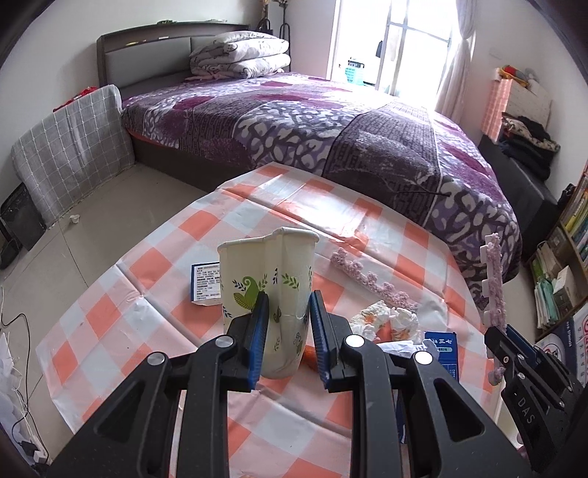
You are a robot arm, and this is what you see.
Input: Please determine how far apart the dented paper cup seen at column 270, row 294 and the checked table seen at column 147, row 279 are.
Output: around 268 millimeters
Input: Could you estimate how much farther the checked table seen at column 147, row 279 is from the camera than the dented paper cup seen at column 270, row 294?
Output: around 176 millimeters
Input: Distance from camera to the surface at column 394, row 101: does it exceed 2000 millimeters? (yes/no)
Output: no
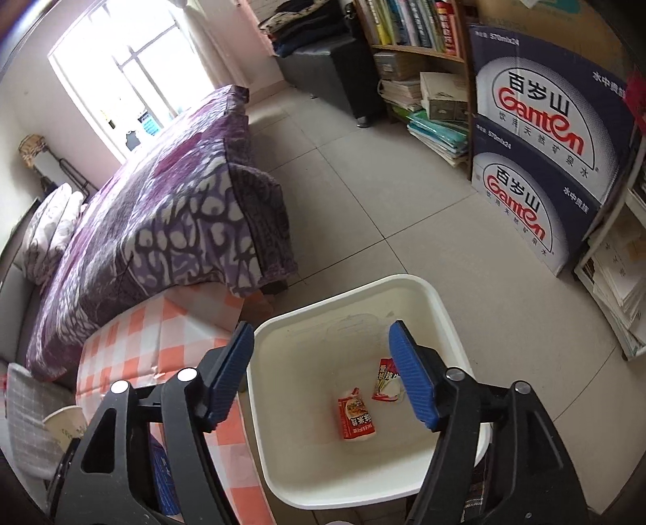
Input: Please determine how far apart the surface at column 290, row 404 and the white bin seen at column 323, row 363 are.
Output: around 114 millimeters
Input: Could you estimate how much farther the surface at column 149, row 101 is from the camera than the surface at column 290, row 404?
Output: around 1233 millimeters
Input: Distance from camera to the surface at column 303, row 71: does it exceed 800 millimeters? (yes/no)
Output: yes
